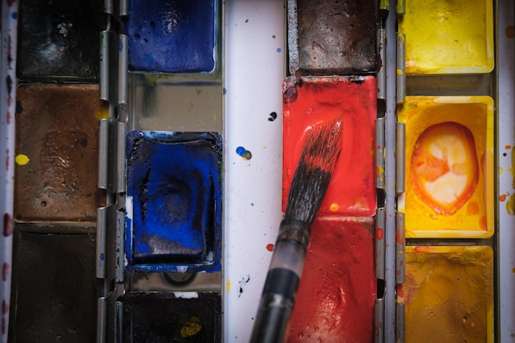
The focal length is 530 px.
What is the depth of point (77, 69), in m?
0.115
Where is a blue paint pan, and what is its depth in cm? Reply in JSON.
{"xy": [173, 201], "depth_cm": 11.6}
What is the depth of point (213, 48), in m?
0.113
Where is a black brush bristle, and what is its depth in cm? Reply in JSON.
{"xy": [314, 171], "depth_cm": 10.8}
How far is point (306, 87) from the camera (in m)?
0.112
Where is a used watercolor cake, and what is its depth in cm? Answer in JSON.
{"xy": [449, 165], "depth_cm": 11.8}
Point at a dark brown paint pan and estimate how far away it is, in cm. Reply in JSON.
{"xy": [57, 152], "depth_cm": 11.5}
